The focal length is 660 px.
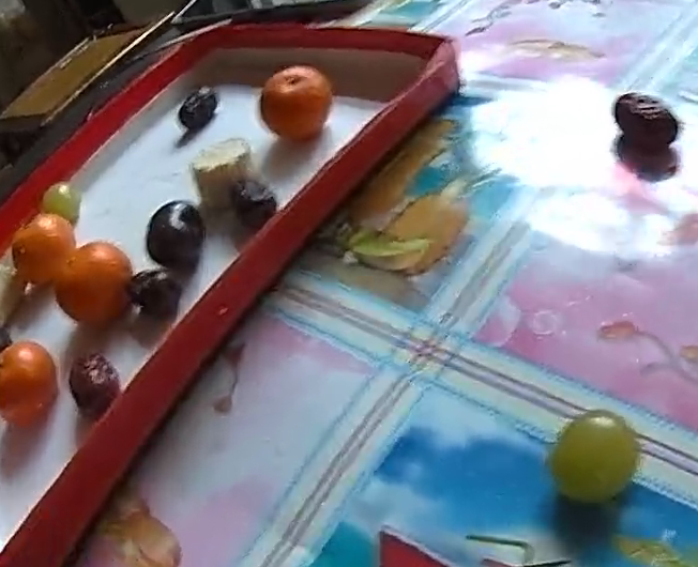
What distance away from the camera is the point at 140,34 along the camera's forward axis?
1.44 meters

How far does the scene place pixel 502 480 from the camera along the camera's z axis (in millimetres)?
175

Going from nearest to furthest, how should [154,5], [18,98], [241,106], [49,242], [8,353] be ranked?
1. [8,353]
2. [49,242]
3. [241,106]
4. [18,98]
5. [154,5]

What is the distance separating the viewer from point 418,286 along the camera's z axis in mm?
236

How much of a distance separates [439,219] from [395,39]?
12.0 cm

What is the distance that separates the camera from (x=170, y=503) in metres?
0.21

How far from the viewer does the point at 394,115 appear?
27.3 cm

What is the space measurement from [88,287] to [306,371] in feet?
0.34

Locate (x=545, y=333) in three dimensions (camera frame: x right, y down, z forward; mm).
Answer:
(63, 15, 204)

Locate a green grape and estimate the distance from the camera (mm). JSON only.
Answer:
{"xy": [591, 460], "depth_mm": 153}

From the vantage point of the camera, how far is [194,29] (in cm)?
48.4

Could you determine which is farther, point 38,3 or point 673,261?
point 38,3

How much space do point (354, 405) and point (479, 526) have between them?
0.06 meters

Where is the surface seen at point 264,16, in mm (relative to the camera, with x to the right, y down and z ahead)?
(-69, -197, 457)

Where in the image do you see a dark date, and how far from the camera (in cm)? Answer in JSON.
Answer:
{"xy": [642, 116], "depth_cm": 23.8}

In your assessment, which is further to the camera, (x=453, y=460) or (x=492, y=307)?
(x=492, y=307)

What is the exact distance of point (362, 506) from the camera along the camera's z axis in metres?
0.18

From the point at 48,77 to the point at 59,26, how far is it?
187 mm

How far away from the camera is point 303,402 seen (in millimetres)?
217

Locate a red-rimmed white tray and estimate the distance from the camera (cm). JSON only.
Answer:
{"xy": [213, 291], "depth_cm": 22.6}
